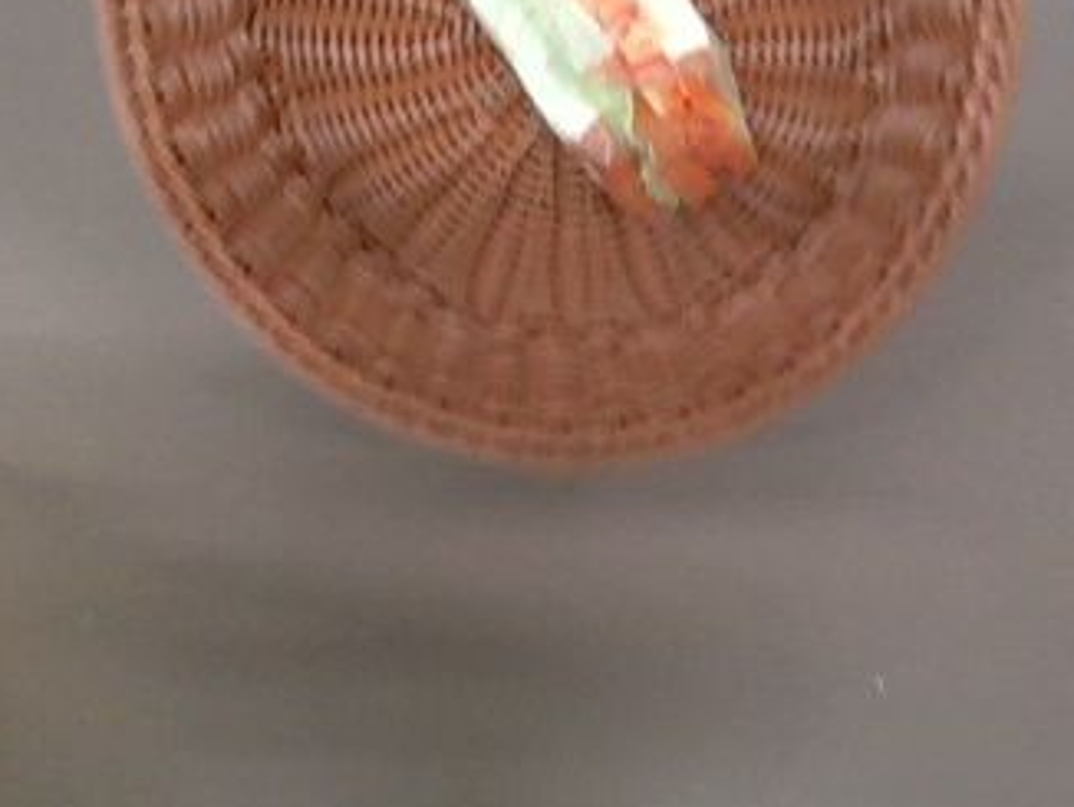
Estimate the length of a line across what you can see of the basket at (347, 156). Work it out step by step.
Actual span: about 28.8 cm
Edge pixels: (110, 69), (1016, 69)
Span in the image = 1016 - 110 = 906 px
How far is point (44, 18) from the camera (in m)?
0.456
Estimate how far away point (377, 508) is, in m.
0.532
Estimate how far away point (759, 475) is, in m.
0.525
